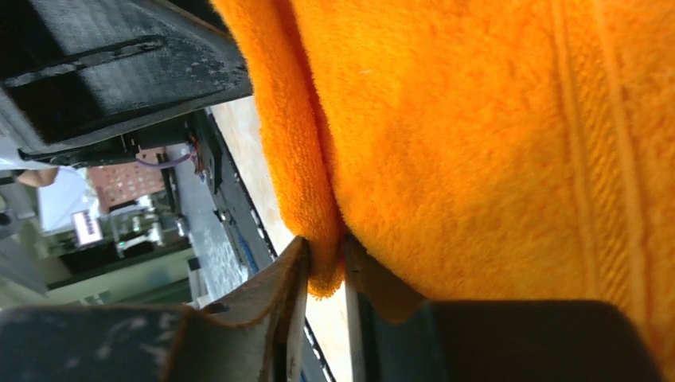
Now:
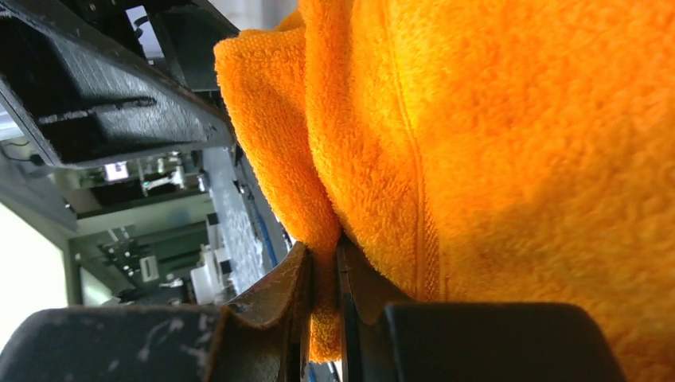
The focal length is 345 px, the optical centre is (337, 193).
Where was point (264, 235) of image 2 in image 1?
[249, 259]
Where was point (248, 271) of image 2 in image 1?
hidden
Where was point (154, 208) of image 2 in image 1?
[130, 271]
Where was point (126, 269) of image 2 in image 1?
hidden
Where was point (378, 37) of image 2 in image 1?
out of view
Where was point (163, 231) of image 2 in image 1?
[141, 294]
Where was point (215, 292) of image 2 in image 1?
hidden
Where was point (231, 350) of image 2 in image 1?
on the gripper
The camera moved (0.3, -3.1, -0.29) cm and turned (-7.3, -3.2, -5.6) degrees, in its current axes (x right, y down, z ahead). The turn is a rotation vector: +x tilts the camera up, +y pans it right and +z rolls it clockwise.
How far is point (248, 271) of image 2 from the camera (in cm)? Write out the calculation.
In image 1: hidden, so can't triangulate
Depth by eye ≈ 52.0 cm
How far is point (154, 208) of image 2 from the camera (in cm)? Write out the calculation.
In image 1: (130, 271)
Lens distortion: small
Without the rotation = (130, 271) rotated by (7.3, 3.2, 5.6) degrees = (154, 206)
Parallax in y = 206 - 208 = -2 px, too small to triangulate
Depth by eye ≈ 434.9 cm
